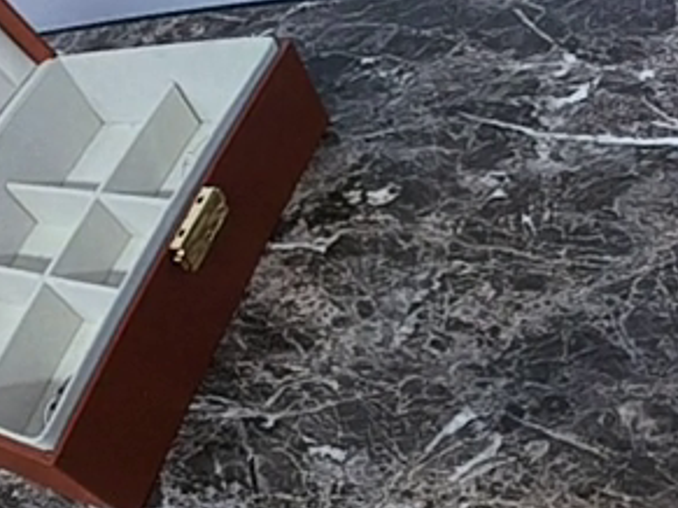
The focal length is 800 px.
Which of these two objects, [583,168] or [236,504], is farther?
[583,168]

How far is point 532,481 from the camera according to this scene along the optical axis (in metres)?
0.266

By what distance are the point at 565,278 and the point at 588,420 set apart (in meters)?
0.065

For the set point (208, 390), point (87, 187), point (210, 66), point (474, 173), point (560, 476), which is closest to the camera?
point (560, 476)

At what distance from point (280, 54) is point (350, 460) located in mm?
196

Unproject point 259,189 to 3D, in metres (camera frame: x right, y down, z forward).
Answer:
(-0.037, -0.030, 0.375)

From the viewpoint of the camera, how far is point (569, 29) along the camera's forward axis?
1.339 feet

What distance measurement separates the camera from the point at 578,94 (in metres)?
0.375

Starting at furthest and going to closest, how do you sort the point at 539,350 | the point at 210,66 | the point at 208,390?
the point at 210,66, the point at 208,390, the point at 539,350

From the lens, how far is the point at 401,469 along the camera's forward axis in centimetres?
28.8

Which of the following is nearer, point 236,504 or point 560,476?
point 560,476

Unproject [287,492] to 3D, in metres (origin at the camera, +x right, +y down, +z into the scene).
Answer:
(-0.021, 0.091, 0.298)

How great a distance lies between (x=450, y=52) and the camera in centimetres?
43.1

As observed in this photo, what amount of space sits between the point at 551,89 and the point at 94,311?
250 millimetres

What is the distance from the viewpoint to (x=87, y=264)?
1.284 feet

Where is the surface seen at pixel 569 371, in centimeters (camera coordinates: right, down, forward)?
(8.5, 4.4, 28.7)

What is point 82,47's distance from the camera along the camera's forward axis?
1.965 feet

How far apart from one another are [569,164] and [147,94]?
0.811 feet

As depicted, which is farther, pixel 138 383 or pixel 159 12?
pixel 159 12

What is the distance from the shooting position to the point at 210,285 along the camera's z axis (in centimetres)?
35.0

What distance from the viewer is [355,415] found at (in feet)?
1.015

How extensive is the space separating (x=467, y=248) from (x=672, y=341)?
0.100m

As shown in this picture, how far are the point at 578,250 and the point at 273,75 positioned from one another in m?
0.165
